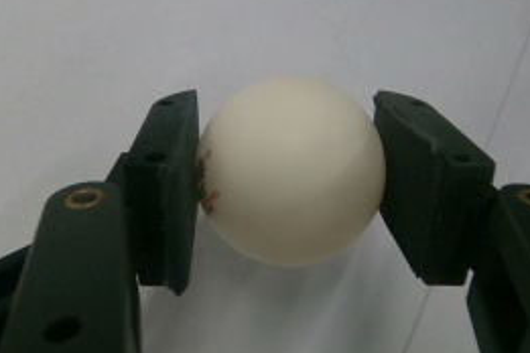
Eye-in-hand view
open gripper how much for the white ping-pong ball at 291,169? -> Somewhere near 4 cm.
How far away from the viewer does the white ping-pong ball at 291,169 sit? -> Roughly 8 cm.
